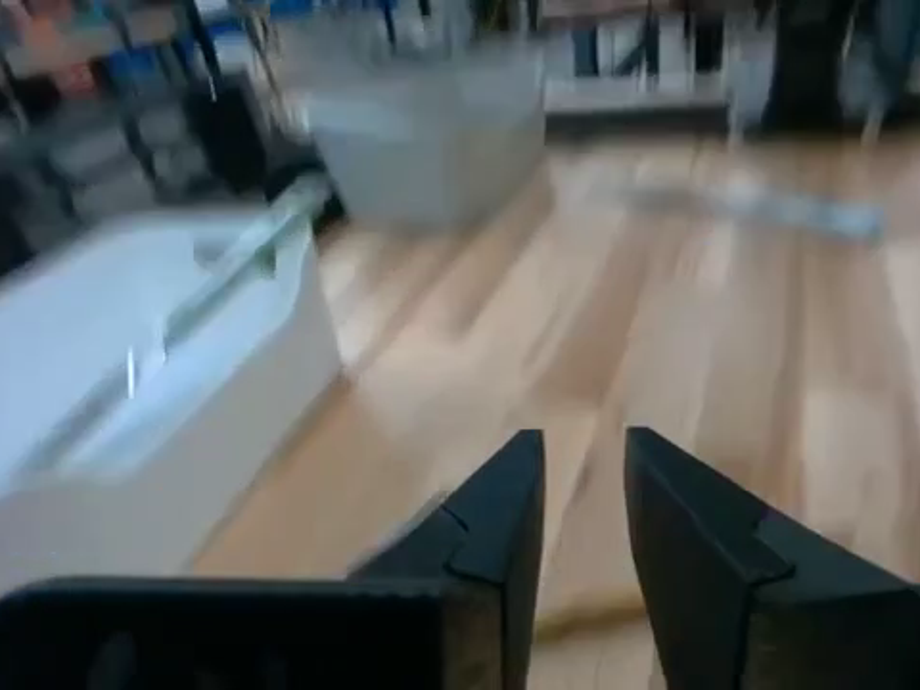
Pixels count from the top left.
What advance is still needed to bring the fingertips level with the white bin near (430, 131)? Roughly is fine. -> Approximately 0.37 meters.
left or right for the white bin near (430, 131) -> Left.
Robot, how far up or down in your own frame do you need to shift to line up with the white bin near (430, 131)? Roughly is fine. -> 0.05 meters up.
